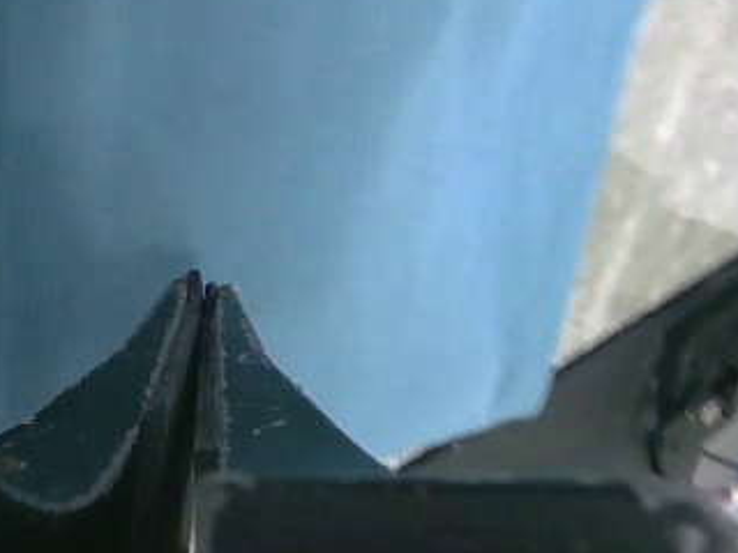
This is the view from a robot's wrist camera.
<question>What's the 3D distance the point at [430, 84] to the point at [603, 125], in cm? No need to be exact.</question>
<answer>Around 8 centimeters, point to point.</answer>
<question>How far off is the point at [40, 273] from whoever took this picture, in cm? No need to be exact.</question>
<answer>Around 15 centimeters.</answer>
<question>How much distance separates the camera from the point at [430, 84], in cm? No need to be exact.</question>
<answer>Roughly 19 centimeters.</answer>
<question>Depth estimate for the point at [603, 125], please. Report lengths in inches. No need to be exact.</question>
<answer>It's about 10 inches away.</answer>
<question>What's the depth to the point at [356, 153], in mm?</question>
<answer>Around 186 millimeters.</answer>
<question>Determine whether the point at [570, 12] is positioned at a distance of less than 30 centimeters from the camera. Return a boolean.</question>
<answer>true</answer>
